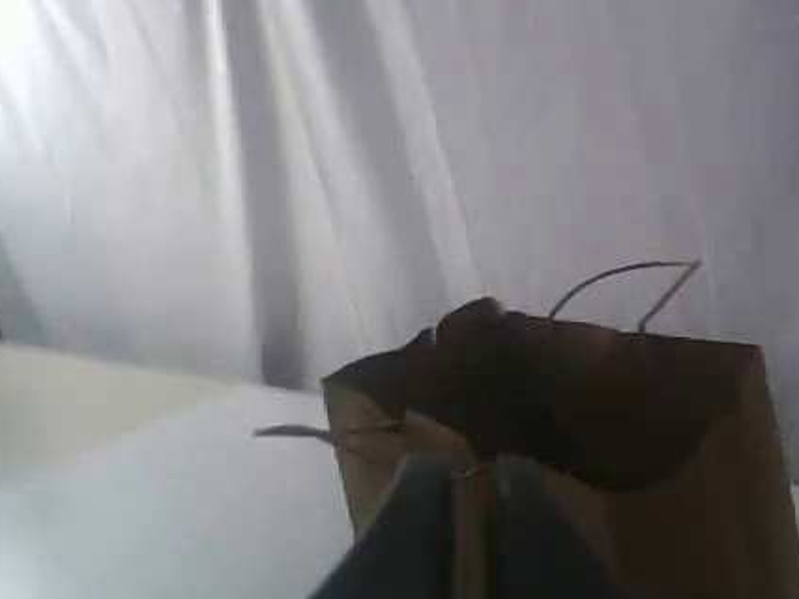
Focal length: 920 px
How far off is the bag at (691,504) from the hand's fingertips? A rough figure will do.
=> 26 cm
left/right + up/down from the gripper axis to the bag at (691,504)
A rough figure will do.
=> right: 9 cm, then down: 14 cm
